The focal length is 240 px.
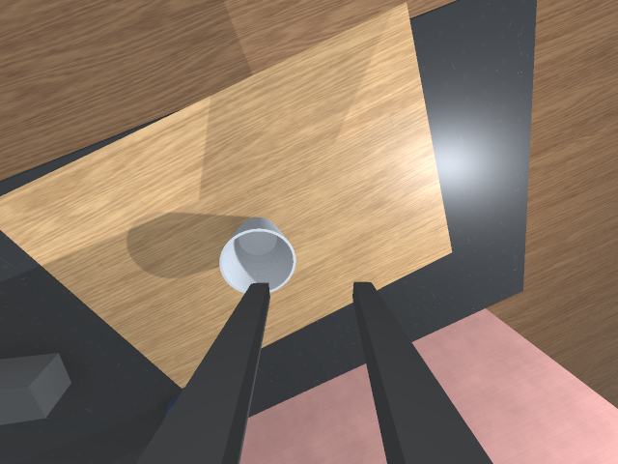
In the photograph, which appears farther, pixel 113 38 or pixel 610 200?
pixel 610 200

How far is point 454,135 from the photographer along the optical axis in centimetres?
34.6

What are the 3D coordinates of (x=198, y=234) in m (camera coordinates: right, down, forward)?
(-0.149, 0.003, 0.323)

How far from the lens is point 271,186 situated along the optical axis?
31.9 centimetres

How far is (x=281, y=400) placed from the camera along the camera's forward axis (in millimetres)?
482

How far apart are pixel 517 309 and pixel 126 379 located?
230.0 centimetres

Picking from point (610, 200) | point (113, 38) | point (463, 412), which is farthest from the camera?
point (610, 200)

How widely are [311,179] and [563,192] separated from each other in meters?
1.873

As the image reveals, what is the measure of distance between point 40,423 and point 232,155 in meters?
0.532

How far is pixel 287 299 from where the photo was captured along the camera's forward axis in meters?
0.392

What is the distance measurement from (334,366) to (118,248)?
42.0cm

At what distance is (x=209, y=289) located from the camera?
1.172 feet

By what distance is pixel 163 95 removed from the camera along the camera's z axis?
2.837ft

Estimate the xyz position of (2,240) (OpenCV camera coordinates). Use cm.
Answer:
(-35.7, 1.0, 28.0)

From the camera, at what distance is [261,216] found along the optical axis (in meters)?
0.332

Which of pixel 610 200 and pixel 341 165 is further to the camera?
pixel 610 200

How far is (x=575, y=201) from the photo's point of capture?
1.474 metres
